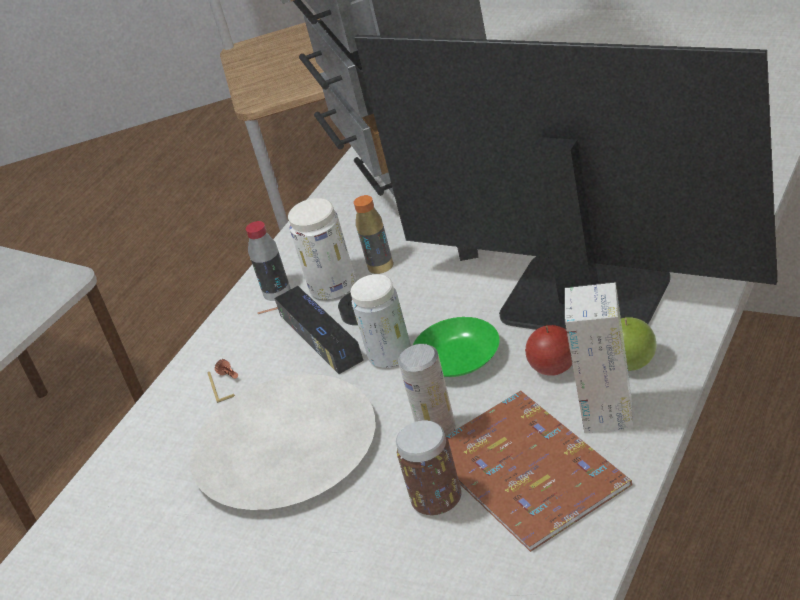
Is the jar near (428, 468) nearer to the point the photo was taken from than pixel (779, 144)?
Yes
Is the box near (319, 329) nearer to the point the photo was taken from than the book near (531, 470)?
No
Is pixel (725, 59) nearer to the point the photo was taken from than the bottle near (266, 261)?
Yes
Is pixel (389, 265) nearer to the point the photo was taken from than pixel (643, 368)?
No
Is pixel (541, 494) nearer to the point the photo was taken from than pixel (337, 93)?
Yes
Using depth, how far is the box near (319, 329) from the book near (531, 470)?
0.43 metres
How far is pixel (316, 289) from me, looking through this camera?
2.05 metres
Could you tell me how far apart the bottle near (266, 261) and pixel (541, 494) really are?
0.64 metres
